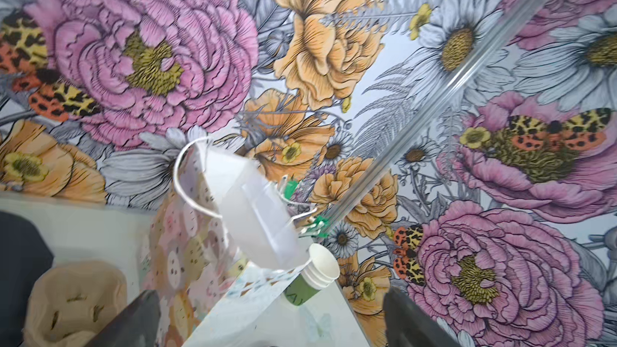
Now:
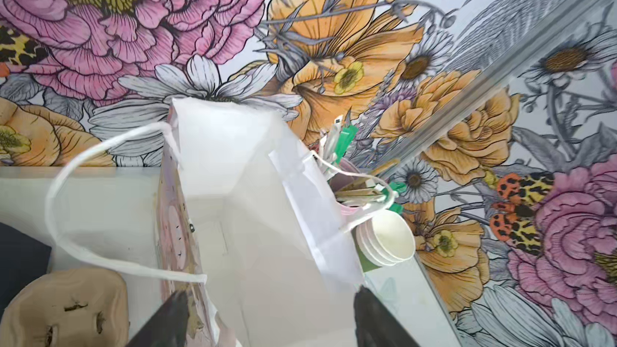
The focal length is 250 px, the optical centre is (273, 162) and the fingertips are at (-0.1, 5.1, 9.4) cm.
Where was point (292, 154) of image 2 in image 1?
[258, 183]
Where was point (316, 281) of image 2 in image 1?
[272, 257]
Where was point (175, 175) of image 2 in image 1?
[199, 176]
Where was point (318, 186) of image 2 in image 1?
[273, 200]
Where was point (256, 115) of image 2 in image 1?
[238, 159]
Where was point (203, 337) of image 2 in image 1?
[208, 269]
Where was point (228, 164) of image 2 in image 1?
[220, 187]
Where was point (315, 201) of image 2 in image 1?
[271, 210]
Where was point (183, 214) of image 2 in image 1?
[204, 195]
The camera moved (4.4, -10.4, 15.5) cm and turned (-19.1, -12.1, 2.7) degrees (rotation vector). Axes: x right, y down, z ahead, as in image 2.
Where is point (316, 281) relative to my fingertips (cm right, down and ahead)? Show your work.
Same point in image 1: (272, 257)
Lens distortion: small
Without the rotation = (272, 257) rotated by (19.1, 12.1, -2.7) degrees = (327, 169)
Disparity in y = 169 - 281 = -112 px
Pixels from centre = 169 - 162 = 7 px
Depth = (focal length × move down - pixels from centre × move ahead) / disparity = (250 × (-10.4) - 7 × 15.5) / (-112) = (-2600 - 108.5) / (-112) = -2708.5 / (-112) = 24.2 cm
Right of the camera ≈ 4.2 cm
Down from the camera ≈ 10.8 cm
Offset = (right, down, depth) - fingertips = (4.2, 10.8, 24.2) - (-0.1, 5.1, 9.4) = (4.3, 5.7, 14.8) cm
Between the fingers? no
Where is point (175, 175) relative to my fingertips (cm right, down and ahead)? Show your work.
Same point in image 1: (199, 176)
Lens distortion: small
Without the rotation = (199, 176) rotated by (19.1, 12.1, -2.7) degrees = (251, 94)
Disparity in y = 94 - 175 = -81 px
Pixels from centre = 94 - 162 = -68 px
Depth = (focal length × move down - pixels from centre × move ahead) / disparity = (250 × (-10.4) - (-68) × 15.5) / (-81) = (-2600 - (-1054)) / (-81) = -1546 / (-81) = 19.1 cm
Right of the camera = (x - centre x) × depth / focal length = (175 - 273) × 19.1 / 250 = -7.5 cm
Down from the camera = (y - centre y) × depth / focal length = (175 - 162) × 19.1 / 250 = 1.0 cm
Offset = (right, down, depth) - fingertips = (-7.5, 1.0, 19.1) - (-0.1, 5.1, 9.4) = (-7.4, -4.1, 9.7) cm
Between the fingers? no
